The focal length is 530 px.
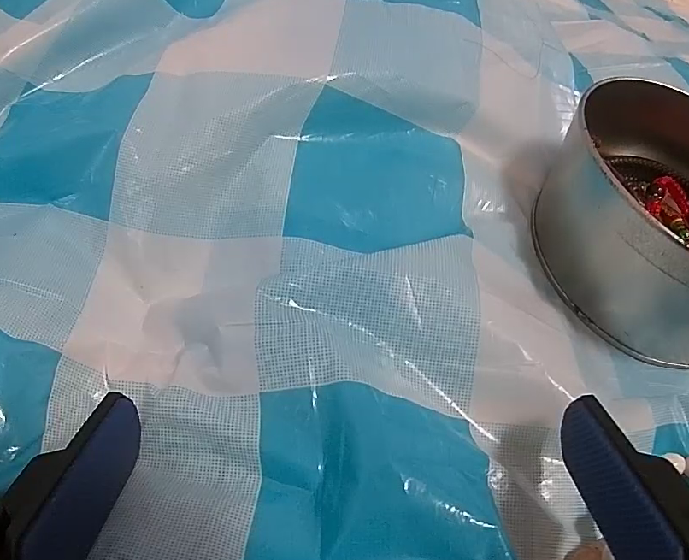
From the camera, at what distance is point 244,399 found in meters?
0.12

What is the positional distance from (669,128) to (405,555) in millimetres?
186

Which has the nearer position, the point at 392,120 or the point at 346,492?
the point at 346,492

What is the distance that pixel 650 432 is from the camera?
0.12 meters

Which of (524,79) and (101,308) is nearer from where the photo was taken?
(101,308)

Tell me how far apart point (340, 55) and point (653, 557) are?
0.537 feet

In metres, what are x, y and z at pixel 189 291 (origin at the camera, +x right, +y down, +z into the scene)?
(-0.040, 0.003, 0.134)

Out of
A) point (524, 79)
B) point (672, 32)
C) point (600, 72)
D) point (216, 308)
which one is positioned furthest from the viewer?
point (672, 32)

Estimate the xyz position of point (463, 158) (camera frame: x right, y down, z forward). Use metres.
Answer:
(0.042, -0.042, 0.177)

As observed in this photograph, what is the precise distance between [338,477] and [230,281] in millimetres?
58

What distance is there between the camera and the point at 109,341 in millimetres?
117

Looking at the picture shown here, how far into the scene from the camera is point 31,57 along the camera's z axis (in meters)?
0.15

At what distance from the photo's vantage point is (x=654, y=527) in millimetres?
68

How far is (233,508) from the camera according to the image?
0.10 m

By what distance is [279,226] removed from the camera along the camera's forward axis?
0.15m

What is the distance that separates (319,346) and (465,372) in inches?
1.42

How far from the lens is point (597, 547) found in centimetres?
9.9
